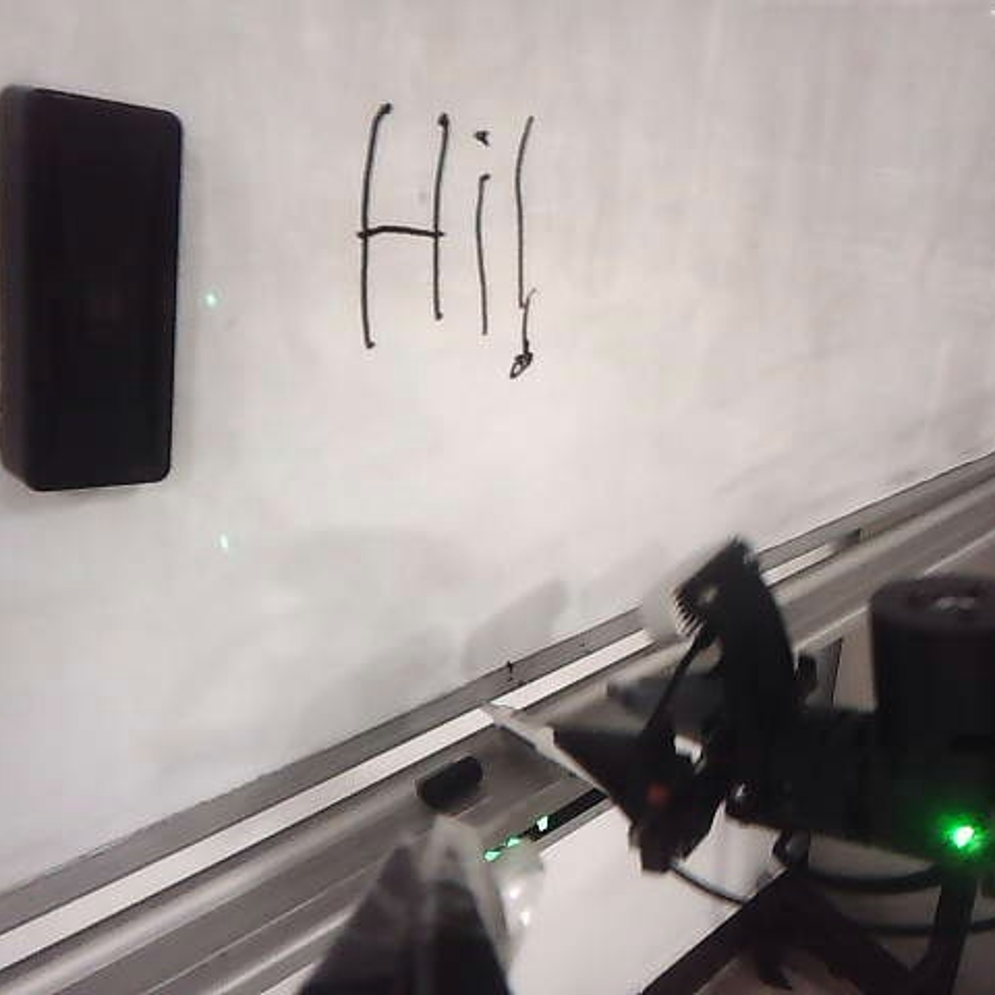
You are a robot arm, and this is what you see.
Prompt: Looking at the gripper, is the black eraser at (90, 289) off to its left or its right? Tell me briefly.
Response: Relative to the gripper, the black eraser at (90, 289) is on the left.

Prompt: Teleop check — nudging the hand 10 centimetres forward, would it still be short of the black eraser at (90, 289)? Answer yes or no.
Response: yes

